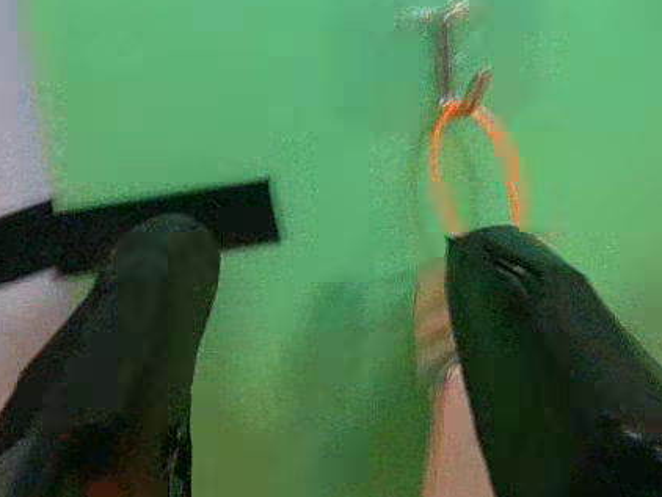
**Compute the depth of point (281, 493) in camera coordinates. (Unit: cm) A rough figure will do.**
Around 18 cm

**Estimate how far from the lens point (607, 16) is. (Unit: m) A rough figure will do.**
Around 0.16 m

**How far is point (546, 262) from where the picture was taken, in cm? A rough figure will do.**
Around 9 cm

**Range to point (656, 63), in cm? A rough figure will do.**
Around 17 cm

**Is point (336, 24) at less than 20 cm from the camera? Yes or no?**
Yes

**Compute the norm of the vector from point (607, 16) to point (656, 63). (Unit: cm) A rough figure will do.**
Around 2 cm

